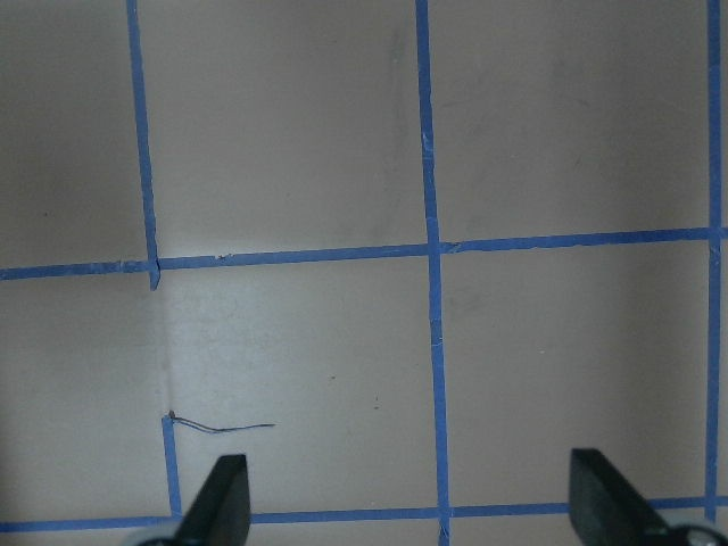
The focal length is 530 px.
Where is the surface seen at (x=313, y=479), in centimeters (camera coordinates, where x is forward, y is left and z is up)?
(48.1, 4.8, -18.8)

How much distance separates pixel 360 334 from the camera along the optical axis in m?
0.47

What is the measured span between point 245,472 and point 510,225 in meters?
0.36

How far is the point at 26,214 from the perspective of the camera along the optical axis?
46.4 cm

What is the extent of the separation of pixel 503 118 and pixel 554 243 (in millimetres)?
114

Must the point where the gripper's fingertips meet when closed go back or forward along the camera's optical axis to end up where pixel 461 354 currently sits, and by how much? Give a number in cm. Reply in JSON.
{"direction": "forward", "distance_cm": 30.4}

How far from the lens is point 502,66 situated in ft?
1.44

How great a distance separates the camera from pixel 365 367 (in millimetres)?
468

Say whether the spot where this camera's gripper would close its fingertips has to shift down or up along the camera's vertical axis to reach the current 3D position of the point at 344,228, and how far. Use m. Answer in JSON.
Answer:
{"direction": "up", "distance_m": 0.096}

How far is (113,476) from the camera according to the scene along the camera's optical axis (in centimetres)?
48.7

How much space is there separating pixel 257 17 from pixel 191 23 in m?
0.06

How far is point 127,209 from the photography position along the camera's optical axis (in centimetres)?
46.1

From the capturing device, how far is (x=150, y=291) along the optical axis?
1.534ft

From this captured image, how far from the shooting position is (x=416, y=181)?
450 mm

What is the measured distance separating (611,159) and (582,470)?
1.219 ft

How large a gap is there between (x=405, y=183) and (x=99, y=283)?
11.16 inches

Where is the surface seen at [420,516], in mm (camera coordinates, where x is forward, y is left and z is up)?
(481, -49, -222)

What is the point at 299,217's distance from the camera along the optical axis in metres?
0.46

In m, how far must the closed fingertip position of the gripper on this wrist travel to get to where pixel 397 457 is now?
0.33

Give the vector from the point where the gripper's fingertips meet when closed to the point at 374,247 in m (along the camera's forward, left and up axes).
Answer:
(0.297, 0.004, 0.080)

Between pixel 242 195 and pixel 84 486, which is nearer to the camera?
pixel 242 195

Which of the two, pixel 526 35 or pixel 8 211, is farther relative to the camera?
pixel 8 211

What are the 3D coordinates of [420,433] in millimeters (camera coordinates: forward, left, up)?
(473, -48, -144)

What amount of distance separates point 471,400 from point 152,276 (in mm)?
301

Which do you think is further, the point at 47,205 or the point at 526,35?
the point at 47,205
